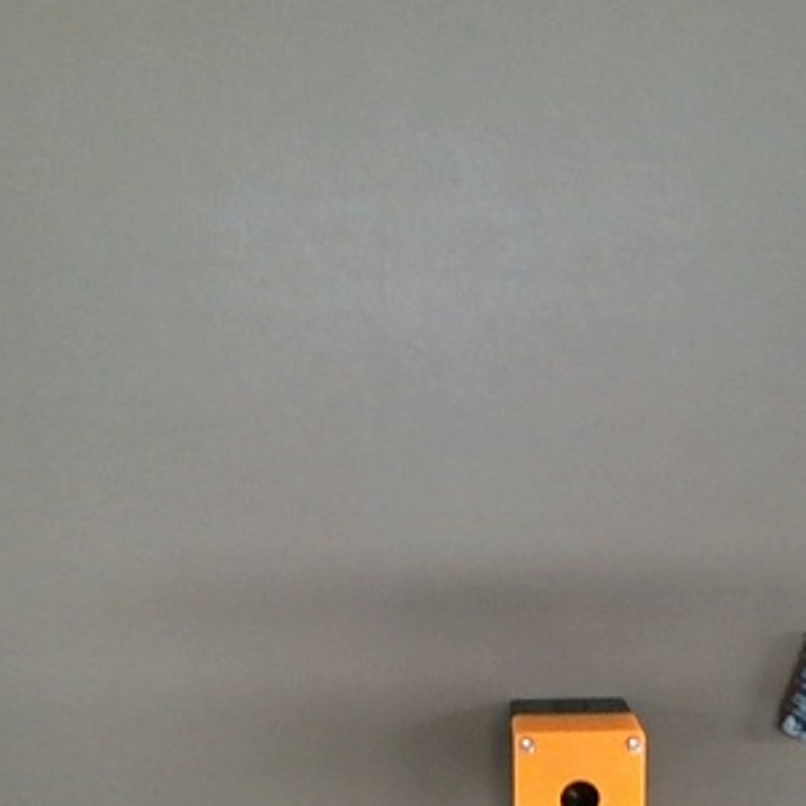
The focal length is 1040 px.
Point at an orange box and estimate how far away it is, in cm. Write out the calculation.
Pixel: (577, 751)
Edge pixels: (516, 783), (644, 783)
Apparent size = 644 - 516 = 128 px
Actual size ≈ 7.2 cm
Depth = focal length * actual size / apparent size = 1040 * 7.2 / 128 = 58.5 cm
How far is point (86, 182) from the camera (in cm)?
58.9
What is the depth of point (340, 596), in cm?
62.3
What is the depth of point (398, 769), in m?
0.64
